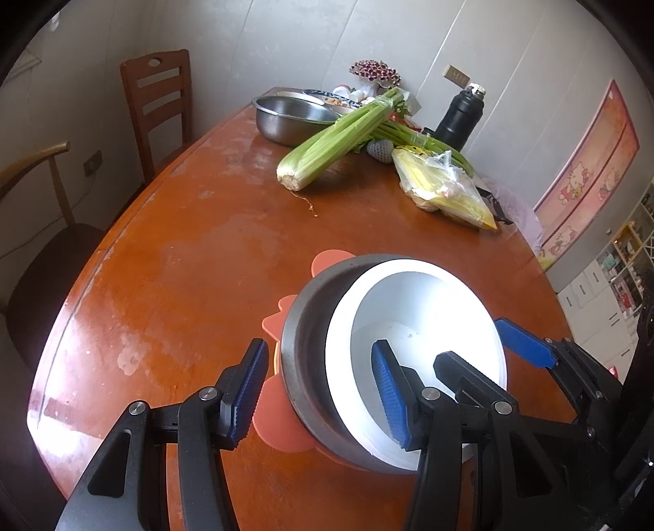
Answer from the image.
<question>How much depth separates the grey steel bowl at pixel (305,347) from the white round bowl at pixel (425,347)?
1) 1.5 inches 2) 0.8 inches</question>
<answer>1</answer>
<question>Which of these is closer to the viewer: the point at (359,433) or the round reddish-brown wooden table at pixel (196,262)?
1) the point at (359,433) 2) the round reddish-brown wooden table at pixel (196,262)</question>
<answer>1</answer>
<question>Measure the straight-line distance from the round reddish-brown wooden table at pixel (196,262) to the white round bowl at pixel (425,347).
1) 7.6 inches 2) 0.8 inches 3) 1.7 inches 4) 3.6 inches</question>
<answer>1</answer>
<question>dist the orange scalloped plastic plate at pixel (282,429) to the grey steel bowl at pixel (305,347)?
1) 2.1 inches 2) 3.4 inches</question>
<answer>1</answer>
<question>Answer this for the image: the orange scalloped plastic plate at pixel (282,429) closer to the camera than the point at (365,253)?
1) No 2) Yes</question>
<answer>2</answer>
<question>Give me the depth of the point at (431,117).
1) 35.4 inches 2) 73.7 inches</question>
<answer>1</answer>
